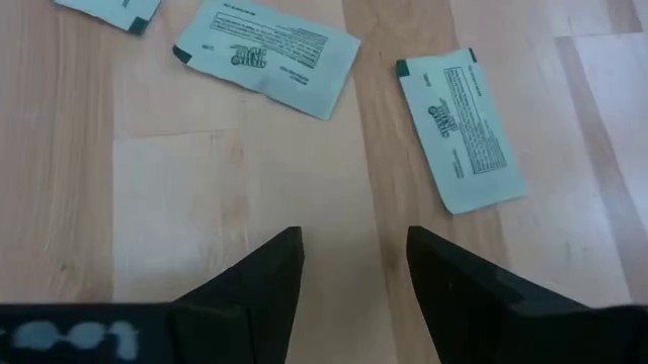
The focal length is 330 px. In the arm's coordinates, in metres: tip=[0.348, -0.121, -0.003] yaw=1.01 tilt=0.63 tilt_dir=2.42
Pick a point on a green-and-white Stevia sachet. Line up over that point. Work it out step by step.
Green-and-white Stevia sachet: pixel (127, 14)
Where the gripper would land: (354, 243)
Gap right in the image ≈ -0.085 m
Gap up in the image ≈ 0.083 m
Image right, in the arm's axes = (cos(yaw), sin(yaw)) = (cos(1.01), sin(1.01)) = (0.532, 0.847)
Image up, in the arm's axes = (-sin(yaw), cos(yaw)) = (-0.847, 0.532)
Move = gap right × image right + gap up × image up = -0.085 × (0.532, 0.847) + 0.083 × (-0.847, 0.532) = (-0.116, -0.028) m
Goal = tip + move = (0.348, -0.121) + (-0.116, -0.028) = (0.232, -0.149) m
Distance to move = √((-0.116)² + (-0.028)²) = 0.119 m
Lined up before the move (within 0.02 m)? 0.119 ≥ 0.02, so no
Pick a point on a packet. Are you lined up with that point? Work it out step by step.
Packet: pixel (257, 47)
Where the gripper would land: (354, 243)
Gap right in the image ≈ -0.036 m
Gap up in the image ≈ 0.072 m
Image right, in the arm's axes = (cos(yaw), sin(yaw)) = (cos(1.01), sin(1.01)) = (0.532, 0.847)
Image up, in the arm's axes = (-sin(yaw), cos(yaw)) = (-0.847, 0.532)
Move = gap right × image right + gap up × image up = -0.036 × (0.532, 0.847) + 0.072 × (-0.847, 0.532) = (-0.080, 0.008) m
Goal = tip + move = (0.348, -0.121) + (-0.080, 0.008) = (0.268, -0.113) m
Distance to move = √((-0.080)² + 0.008²) = 0.080 m
Lined up (within 0.02 m)? 0.080 ≥ 0.02, so no
